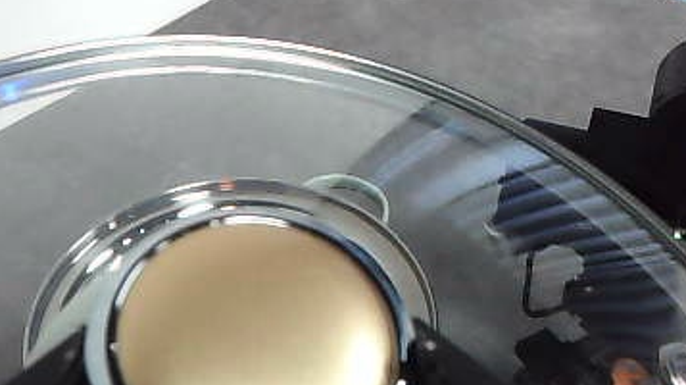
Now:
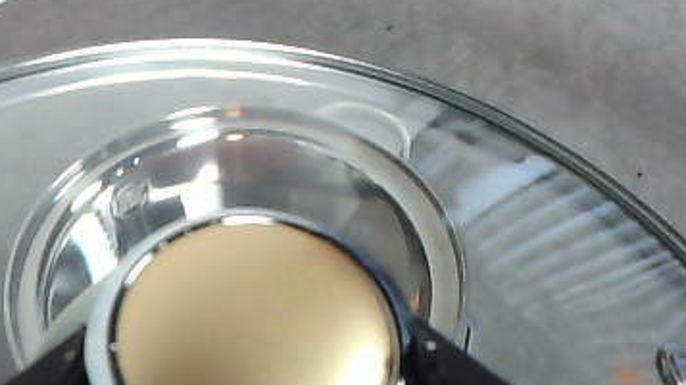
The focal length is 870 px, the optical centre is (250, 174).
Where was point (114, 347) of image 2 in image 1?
moved
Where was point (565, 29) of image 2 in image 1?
[539, 114]
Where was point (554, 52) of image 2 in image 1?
hidden
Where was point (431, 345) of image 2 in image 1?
on the gripper
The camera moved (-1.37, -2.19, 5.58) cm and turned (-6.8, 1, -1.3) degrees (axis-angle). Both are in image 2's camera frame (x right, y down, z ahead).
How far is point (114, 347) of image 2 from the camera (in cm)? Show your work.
In image 1: it moved, so can't triangulate
Estimated depth: about 10.7 cm
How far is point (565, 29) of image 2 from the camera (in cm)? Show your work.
In image 1: (539, 114)
Lens distortion: small
Without the rotation = (539, 114) rotated by (6.8, -1, 1.3) degrees = (529, 16)
Parallax in x = 529 - 565 = -36 px
Pixels from centre = 529 - 250 = 279 px
Depth = (focal length * move right - pixels from centre * move ahead) / parallax = (870 * (-1.37) - 279 * 5.58) / (-36) = (-1191.9 - 1556.82) / (-36) = -2748.72 / (-36) = 76.4 cm
